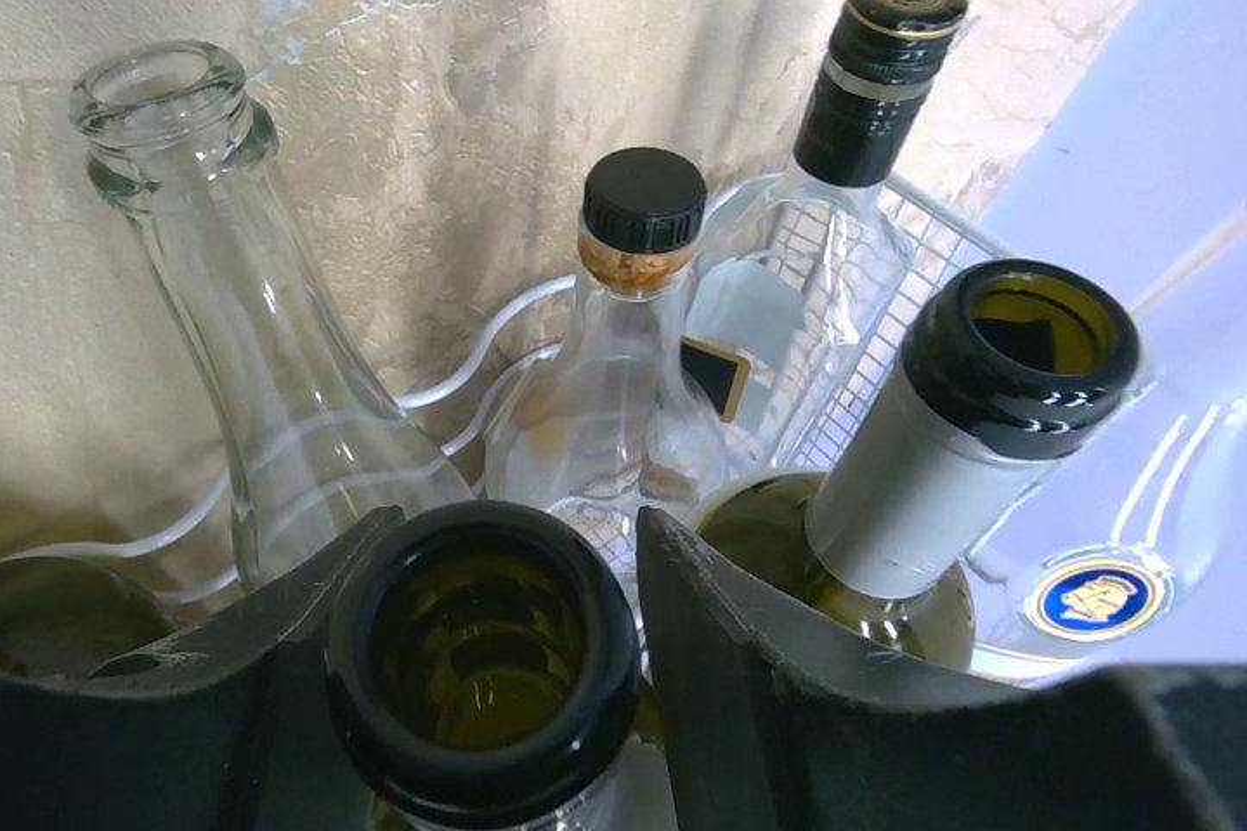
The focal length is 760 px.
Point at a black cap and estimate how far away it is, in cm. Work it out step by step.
Position in the image: (642, 184)
Edges: (585, 195), (703, 205)
Size in the image = √((703 − 585)² + (205 − 195)²) = 118 px
Actual size ≈ 2.7 cm
Distance = focal length × actual size ÷ size in the image = 760 × 2.7 ÷ 118 = 17.4 cm
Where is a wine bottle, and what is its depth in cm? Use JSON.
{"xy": [1010, 380], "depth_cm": 10.3}
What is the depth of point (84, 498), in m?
0.21
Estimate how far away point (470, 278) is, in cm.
24.4
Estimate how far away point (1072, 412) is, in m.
0.10
